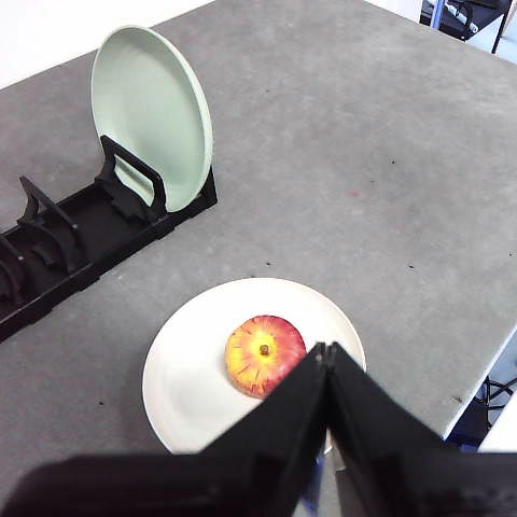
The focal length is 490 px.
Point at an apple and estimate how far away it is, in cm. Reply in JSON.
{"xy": [265, 347], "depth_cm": 46.8}
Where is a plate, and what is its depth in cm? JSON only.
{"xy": [150, 105], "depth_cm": 56.1}
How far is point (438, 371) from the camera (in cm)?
48.6
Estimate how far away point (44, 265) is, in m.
0.52
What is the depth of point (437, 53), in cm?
86.9
